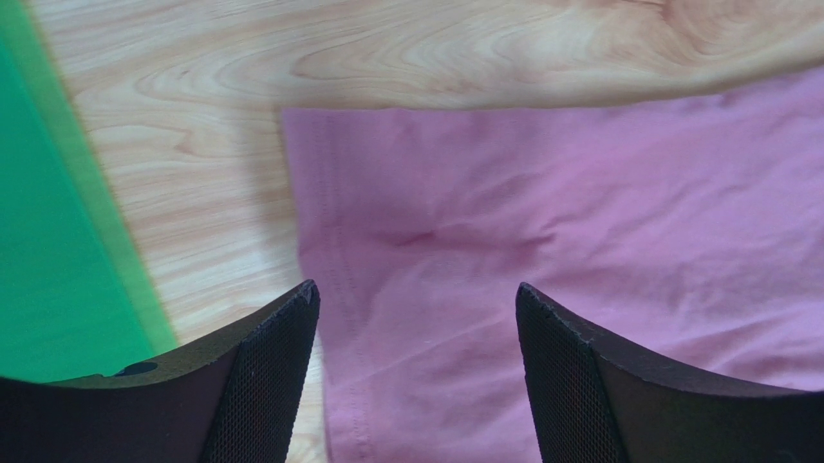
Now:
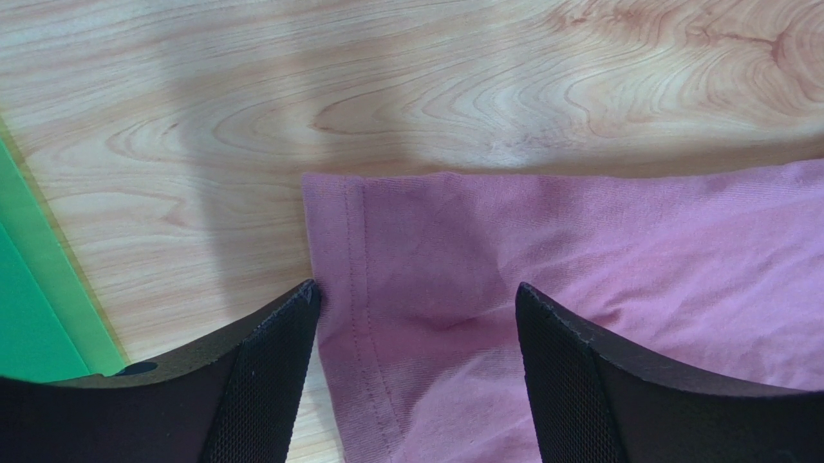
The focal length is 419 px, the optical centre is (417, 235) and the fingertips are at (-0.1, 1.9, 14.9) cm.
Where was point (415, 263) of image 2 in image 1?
[375, 186]
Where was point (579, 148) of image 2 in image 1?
[507, 91]
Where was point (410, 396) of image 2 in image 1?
[371, 290]
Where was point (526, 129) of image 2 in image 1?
[462, 76]
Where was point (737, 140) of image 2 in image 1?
[642, 86]
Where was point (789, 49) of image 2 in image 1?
[676, 10]
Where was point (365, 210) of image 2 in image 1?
[333, 141]
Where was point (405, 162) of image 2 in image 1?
[364, 102]
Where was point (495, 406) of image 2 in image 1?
[448, 311]
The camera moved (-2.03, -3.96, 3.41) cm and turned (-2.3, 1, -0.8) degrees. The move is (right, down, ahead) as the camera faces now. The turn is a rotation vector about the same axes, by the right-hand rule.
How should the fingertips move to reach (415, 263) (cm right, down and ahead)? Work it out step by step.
Same point in image 1: (375, 186)
Lens distortion: small
With the camera's turn undone = (375, 186) rotated by (2.3, -1, 0.8) degrees = (368, 168)
Parallax in y = 168 - 263 = -95 px
Pixels from centre = 168 - 235 = -67 px
Depth = (focal length * move down - pixels from centre * move ahead) / parallax = (419 * (-3.96) - (-67) * 3.41) / (-95) = (-1659.24 - (-228.47)) / (-95) = -1430.77 / (-95) = 15.1 cm
Right of the camera = (x - centre x) * depth / focal length = (415 - 417) * 15.1 / 419 = -0.1 cm
Down from the camera = (y - centre y) * depth / focal length = (263 - 235) * 15.1 / 419 = 1.0 cm
From the fingertips = (right, down, depth) - fingertips = (-0.1, 1.0, 15.1) - (-0.1, 1.9, 14.9) = (0.0, -0.9, 0.2) cm
If I closed now, would that point be between the fingertips? maybe
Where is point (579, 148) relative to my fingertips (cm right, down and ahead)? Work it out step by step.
Same point in image 1: (507, 91)
Lens distortion: small
With the camera's turn undone = (507, 91) rotated by (2.3, -1, 0.8) degrees = (503, 74)
Parallax in x = 503 - 579 = -76 px
Pixels from centre = 503 - 417 = 86 px
Depth = (focal length * move right - pixels from centre * move ahead) / parallax = (419 * (-2.03) - 86 * 3.41) / (-76) = (-850.57 - 293.26) / (-76) = -1143.83 / (-76) = 15.1 cm
Right of the camera = (x - centre x) * depth / focal length = (579 - 417) * 15.1 / 419 = 5.8 cm
Down from the camera = (y - centre y) * depth / focal length = (148 - 235) * 15.1 / 419 = -3.1 cm
From the fingertips = (right, down, depth) - fingertips = (5.8, -3.1, 15.1) - (-0.1, 1.9, 14.9) = (5.9, -5.0, 0.2) cm
If I closed now, would that point be between the fingertips? no
